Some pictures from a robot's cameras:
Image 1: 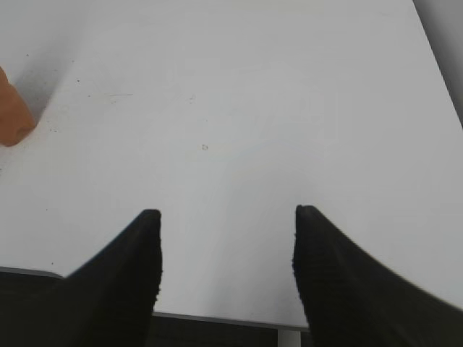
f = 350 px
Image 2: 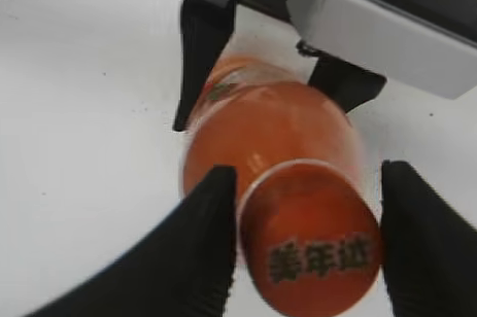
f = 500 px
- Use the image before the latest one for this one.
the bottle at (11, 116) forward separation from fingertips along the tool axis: 26.5 cm
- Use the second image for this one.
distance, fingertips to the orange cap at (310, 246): 1.8 cm
